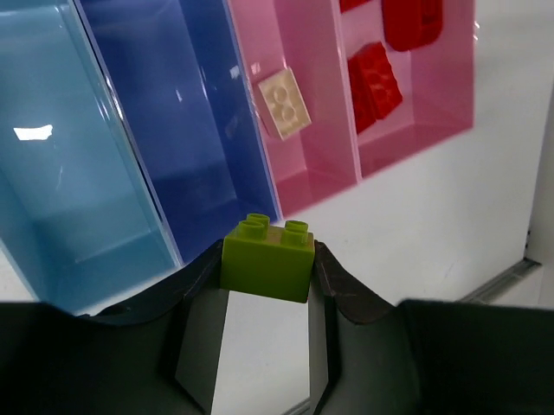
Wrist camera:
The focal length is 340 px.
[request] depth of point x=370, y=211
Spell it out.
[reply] Three hundred eighty-eight millimetres
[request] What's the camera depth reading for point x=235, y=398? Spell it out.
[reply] Three hundred sixty-two millimetres
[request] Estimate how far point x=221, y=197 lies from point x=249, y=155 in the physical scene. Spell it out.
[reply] Sixty-four millimetres
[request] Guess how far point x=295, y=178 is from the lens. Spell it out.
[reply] Three hundred seven millimetres
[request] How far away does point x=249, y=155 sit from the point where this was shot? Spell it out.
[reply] Two hundred thirty-seven millimetres
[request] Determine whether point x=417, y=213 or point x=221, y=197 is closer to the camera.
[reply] Point x=221, y=197
